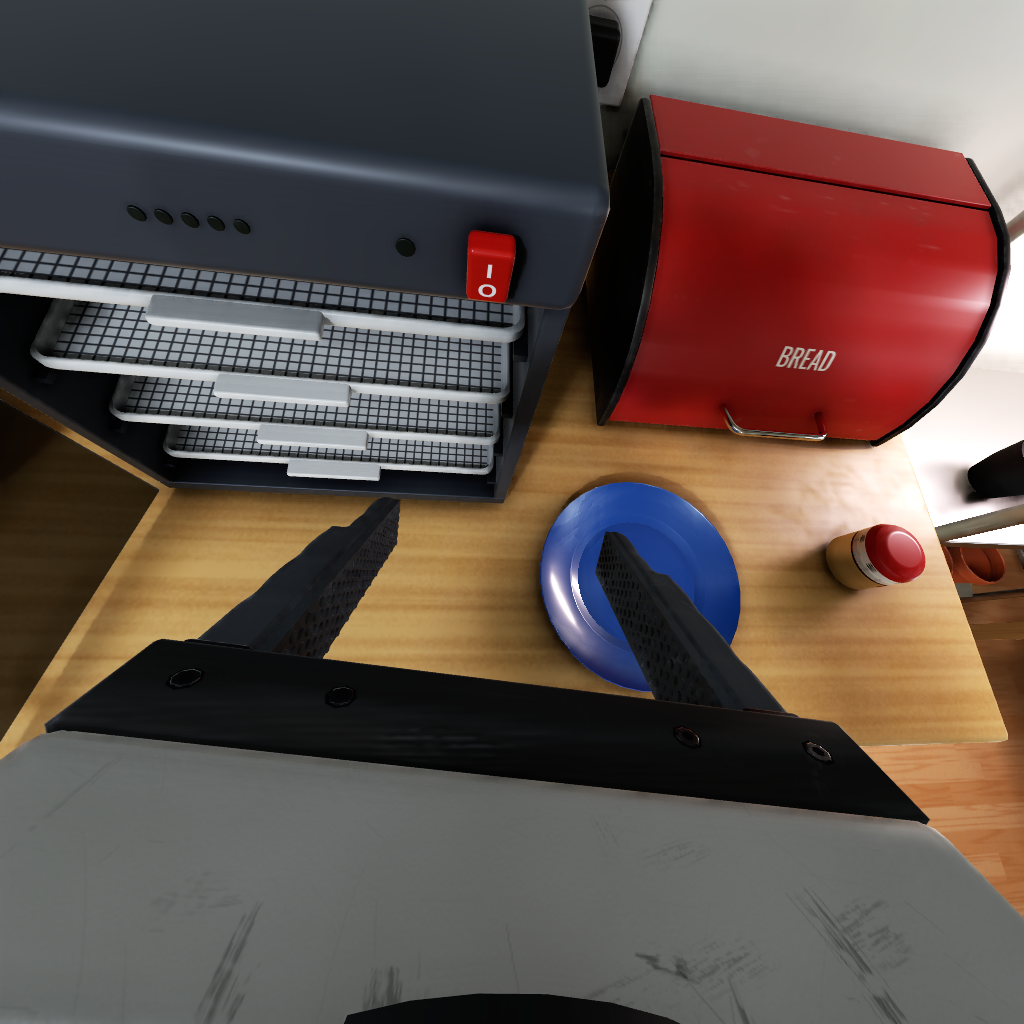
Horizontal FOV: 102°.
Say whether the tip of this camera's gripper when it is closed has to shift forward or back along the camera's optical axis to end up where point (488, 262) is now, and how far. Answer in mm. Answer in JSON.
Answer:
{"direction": "back", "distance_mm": 69}

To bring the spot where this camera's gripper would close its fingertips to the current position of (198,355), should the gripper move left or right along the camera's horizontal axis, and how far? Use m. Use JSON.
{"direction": "left", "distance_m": 0.197}

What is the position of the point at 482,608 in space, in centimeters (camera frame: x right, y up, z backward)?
(-2.9, -9.4, -39.7)

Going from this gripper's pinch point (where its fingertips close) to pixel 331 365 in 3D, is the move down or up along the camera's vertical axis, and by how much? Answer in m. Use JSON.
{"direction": "up", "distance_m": 0.111}

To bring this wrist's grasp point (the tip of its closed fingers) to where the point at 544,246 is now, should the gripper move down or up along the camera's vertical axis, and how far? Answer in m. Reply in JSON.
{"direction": "up", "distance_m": 0.107}

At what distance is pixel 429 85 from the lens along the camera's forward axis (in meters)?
0.137

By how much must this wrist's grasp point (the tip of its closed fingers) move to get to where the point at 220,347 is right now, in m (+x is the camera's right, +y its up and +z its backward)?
(-0.186, 0.121, -0.061)

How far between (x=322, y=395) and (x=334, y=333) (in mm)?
56

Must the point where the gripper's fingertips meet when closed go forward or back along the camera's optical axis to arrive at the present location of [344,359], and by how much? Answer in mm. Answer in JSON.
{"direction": "forward", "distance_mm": 71}

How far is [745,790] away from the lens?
0.062 meters

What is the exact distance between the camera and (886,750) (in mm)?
1322

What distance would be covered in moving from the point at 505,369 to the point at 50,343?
0.282 meters

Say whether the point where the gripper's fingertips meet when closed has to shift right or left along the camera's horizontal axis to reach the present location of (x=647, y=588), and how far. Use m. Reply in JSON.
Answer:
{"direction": "right", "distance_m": 0.055}

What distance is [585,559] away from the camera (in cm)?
42.2

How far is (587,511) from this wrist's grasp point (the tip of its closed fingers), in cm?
23.9

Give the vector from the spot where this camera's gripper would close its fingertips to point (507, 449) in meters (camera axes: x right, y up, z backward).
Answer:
(0.002, 0.061, -0.109)

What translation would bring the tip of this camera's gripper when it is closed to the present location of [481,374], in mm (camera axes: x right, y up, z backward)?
(-16, 110, -82)

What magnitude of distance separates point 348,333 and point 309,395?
0.059 meters

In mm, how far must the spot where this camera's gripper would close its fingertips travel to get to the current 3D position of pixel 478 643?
211

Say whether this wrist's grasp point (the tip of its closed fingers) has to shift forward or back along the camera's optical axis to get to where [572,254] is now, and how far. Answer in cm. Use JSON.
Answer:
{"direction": "back", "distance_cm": 5.9}
